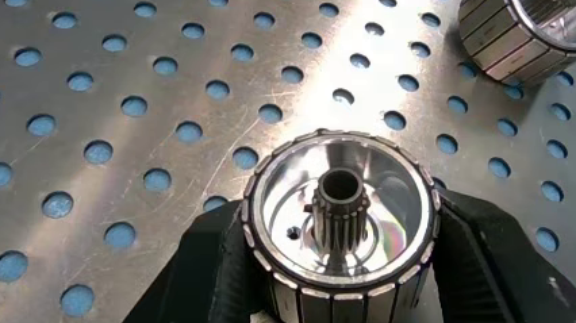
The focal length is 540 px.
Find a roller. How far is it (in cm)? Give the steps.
Location: (345, 216)
Edges: (255, 263), (440, 201)
Span in the image = √((440 − 255)² + (263 − 201)²) = 195 px
True span ≈ 3.7 cm
Depth = focal length × true span ÷ span in the image = 540 × 3.7 ÷ 195 = 10.2 cm
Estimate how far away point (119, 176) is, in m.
0.118
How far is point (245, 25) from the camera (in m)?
0.150
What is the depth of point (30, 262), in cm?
10.4
